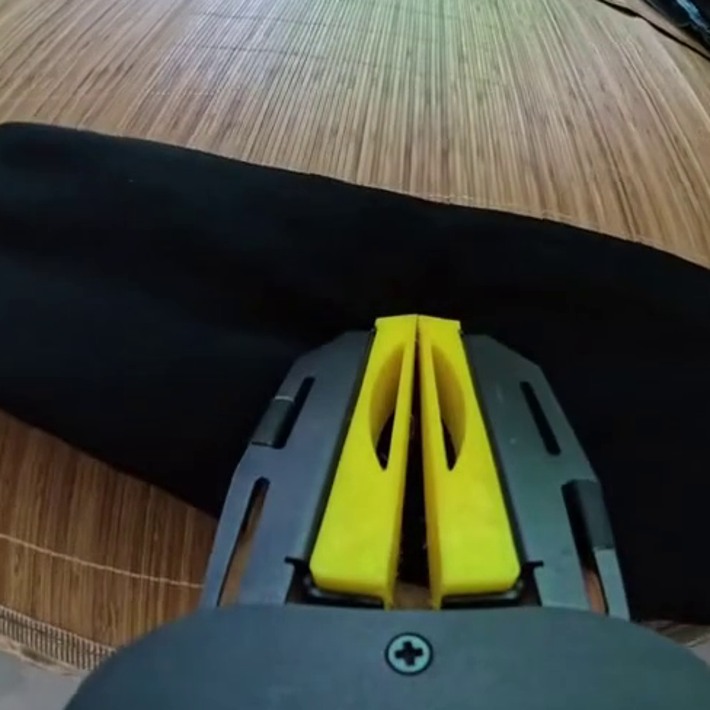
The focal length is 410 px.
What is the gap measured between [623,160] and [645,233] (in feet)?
0.24

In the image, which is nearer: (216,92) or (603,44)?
(216,92)

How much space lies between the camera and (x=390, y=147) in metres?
0.22

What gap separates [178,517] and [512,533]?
133 millimetres

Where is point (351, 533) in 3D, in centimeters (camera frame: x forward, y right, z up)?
(6.9, -0.1, -3.1)

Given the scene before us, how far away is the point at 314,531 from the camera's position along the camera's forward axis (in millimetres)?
70

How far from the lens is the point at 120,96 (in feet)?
0.74

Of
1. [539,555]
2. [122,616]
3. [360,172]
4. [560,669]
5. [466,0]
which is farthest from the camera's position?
[466,0]

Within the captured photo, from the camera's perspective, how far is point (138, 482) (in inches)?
6.02

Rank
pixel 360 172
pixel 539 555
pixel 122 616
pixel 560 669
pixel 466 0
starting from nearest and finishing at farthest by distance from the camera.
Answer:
pixel 560 669
pixel 539 555
pixel 122 616
pixel 360 172
pixel 466 0

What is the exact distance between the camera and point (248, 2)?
27.5cm

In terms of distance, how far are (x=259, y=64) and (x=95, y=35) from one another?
176 mm

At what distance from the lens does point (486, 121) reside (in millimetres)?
242

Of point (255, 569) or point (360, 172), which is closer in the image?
point (255, 569)

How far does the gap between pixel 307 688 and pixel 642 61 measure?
1.942ft

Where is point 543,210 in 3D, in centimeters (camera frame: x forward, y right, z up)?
(22.0, 11.2, 8.7)

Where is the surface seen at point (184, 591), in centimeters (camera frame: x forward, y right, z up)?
(14.0, -6.9, -9.1)

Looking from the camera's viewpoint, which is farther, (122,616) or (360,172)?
(360,172)

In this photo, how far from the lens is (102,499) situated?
14.9 centimetres

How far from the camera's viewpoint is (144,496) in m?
0.15

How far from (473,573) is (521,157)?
0.835 ft

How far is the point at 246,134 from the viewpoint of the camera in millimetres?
219

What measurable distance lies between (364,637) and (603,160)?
1.061 feet
